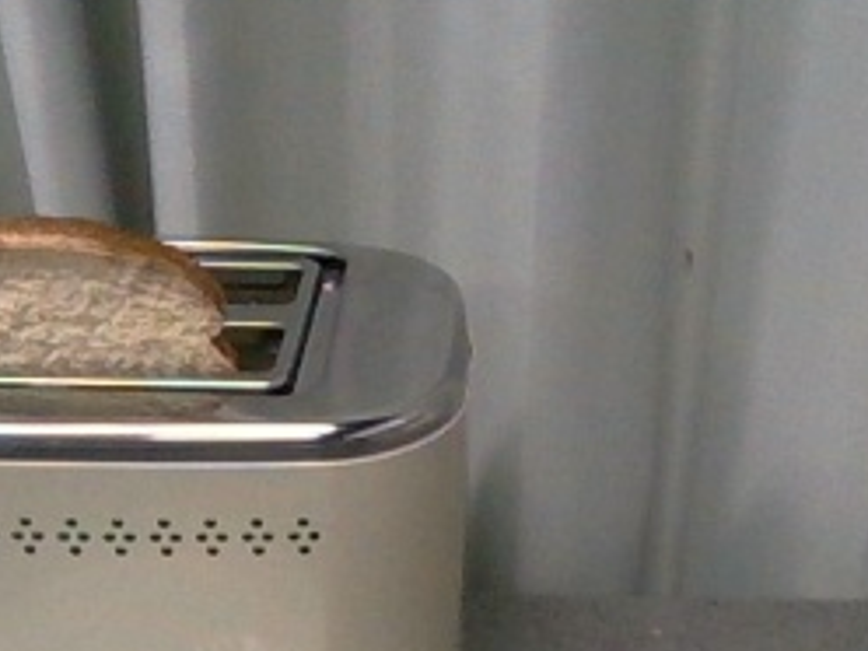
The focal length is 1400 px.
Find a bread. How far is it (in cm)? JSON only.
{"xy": [64, 302], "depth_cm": 40.8}
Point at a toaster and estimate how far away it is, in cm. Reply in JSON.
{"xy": [71, 617], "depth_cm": 42.0}
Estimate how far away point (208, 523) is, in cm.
40.5
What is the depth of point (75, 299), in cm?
40.7
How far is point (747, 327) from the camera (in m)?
0.622
